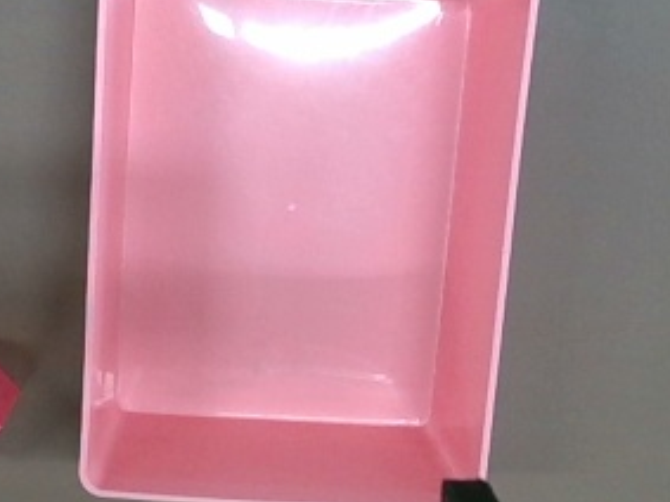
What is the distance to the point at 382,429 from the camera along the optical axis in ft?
2.151

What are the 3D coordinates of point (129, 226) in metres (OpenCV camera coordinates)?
(-0.139, -0.017, 0.606)

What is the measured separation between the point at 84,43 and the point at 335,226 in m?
0.206

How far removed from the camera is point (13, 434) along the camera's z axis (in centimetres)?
63.3

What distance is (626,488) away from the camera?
2.283ft

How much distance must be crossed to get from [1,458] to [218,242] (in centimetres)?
21.8

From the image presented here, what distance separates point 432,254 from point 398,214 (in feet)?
0.119

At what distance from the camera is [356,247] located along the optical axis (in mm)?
627

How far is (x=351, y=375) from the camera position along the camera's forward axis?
2.131ft

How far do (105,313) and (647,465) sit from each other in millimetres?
401

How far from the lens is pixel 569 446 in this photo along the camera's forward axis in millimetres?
683

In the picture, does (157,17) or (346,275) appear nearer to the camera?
(157,17)

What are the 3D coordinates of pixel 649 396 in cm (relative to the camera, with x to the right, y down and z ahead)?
(21.8, 10.0, 68.1)

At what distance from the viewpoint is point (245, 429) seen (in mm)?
633

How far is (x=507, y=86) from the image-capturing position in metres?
0.540

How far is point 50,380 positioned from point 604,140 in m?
0.410

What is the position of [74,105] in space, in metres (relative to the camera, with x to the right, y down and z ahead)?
(-0.171, -0.096, 0.584)

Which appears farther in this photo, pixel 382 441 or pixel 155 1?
pixel 382 441

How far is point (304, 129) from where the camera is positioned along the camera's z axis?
0.604m

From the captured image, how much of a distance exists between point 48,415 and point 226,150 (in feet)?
0.734

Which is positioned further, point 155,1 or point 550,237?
point 550,237
